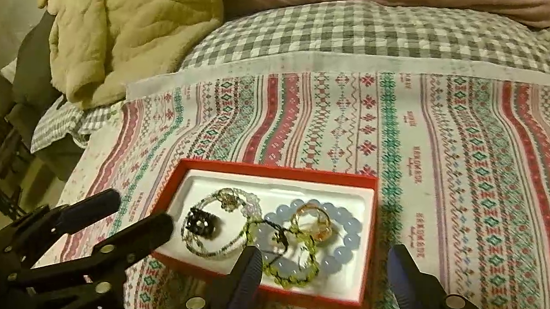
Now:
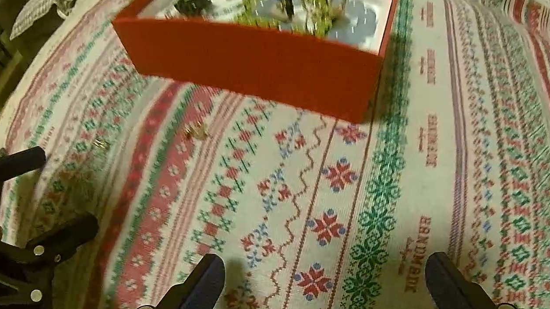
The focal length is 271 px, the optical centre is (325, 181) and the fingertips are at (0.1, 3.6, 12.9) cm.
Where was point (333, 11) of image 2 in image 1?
[320, 236]
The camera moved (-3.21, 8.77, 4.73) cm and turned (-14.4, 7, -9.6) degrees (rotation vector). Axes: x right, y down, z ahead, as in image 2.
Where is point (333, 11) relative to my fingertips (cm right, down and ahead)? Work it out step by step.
Same point in image 1: (320, 236)
Lens distortion: too large to triangulate
Depth ≈ 13.4 cm
Right of the camera ≈ 0.5 cm
Down from the camera ≈ -9.9 cm
Offset = (right, down, depth) - fingertips = (0.5, -9.9, 13.4) - (0.1, 3.6, 12.9) = (0.4, -13.5, 0.5) cm
Between the fingers? no
